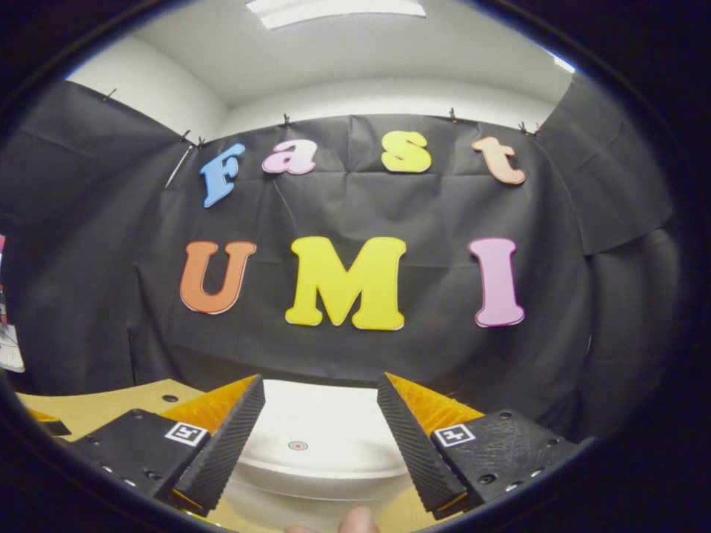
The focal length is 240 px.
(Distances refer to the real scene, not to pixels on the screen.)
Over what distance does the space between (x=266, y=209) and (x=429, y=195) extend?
1.902 feet

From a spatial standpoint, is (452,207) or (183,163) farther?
(183,163)

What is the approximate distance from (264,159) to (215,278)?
24.38 inches

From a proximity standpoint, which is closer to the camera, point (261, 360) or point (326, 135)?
point (261, 360)

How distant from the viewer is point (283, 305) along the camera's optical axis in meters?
0.69

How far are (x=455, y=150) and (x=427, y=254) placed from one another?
52.9 cm

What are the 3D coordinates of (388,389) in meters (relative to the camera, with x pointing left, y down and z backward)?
(-0.023, 0.086, -0.129)

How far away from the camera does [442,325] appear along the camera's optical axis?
1.987 feet

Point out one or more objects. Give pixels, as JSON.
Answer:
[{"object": "lid", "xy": [315, 437]}]

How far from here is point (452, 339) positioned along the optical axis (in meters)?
0.59

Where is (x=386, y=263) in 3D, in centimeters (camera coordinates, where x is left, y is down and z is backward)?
(-9.0, -1.1, -68.6)

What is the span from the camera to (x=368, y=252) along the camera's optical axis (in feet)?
2.31

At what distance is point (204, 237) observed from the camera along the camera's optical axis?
0.78m

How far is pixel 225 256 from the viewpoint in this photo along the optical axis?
742 mm

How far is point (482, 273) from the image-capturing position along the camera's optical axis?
2.043 feet

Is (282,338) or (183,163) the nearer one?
(282,338)

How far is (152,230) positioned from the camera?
781 millimetres

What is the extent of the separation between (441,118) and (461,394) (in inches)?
48.36
